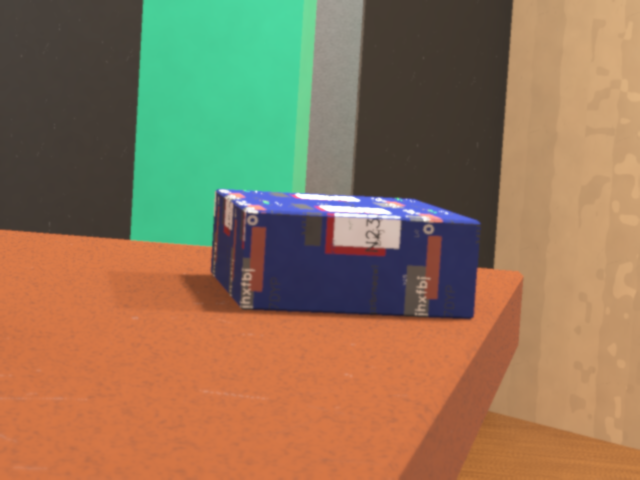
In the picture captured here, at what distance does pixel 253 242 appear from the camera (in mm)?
482

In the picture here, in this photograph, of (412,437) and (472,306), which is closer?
(412,437)

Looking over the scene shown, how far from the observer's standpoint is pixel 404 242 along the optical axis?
48.9 cm

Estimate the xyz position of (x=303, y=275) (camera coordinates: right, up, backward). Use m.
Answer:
(-0.005, -0.010, -0.485)

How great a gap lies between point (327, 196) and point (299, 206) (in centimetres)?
5.8

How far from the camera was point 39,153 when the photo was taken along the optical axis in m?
3.53

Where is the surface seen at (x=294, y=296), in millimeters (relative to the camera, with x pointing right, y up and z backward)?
(-7, -16, -485)

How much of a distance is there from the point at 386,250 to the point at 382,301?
0.048ft

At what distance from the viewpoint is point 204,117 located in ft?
7.50

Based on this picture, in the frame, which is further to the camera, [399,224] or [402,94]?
[402,94]

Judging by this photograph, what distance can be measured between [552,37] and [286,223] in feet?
12.60

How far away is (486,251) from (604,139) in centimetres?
45.6

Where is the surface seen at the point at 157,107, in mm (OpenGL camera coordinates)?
(-216, 176, -2296)

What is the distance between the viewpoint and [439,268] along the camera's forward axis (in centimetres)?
49.1

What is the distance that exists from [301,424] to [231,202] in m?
0.20

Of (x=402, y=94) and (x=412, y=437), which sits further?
(x=402, y=94)

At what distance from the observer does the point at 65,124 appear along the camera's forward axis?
3.56m

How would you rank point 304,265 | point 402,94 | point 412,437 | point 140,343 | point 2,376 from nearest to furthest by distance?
point 412,437 → point 2,376 → point 140,343 → point 304,265 → point 402,94

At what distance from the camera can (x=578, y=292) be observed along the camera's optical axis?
4187 millimetres

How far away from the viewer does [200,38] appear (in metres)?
2.28

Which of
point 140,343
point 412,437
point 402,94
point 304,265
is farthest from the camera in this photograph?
point 402,94

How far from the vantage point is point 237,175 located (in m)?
2.28

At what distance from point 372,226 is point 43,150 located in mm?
3111
